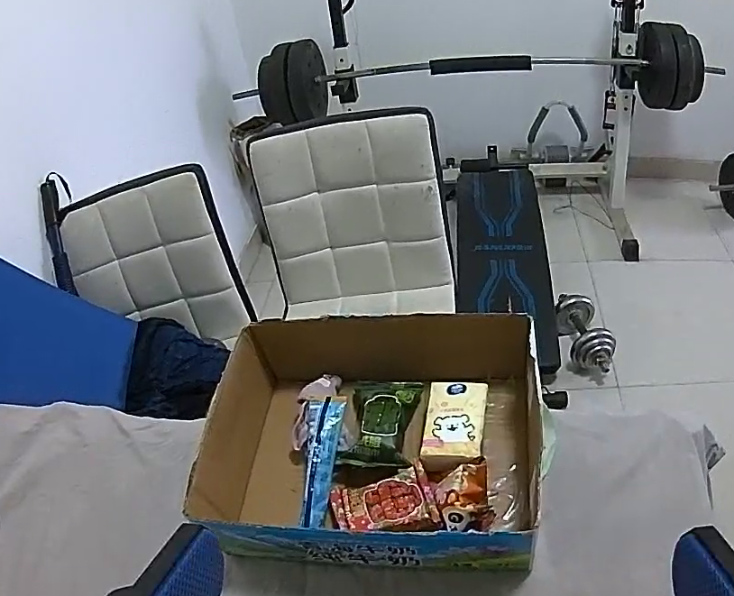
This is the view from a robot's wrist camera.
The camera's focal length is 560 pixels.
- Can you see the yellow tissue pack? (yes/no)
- yes
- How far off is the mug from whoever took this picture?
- There isn't a mug in this view.
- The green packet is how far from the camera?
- About 56.9 centimetres.
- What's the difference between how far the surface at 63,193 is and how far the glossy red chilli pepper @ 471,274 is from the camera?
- I can't answer that: there isn't a glossy red chilli pepper in the photo.
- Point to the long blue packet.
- 320,451
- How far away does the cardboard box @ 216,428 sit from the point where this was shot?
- Approximately 55.1 centimetres.
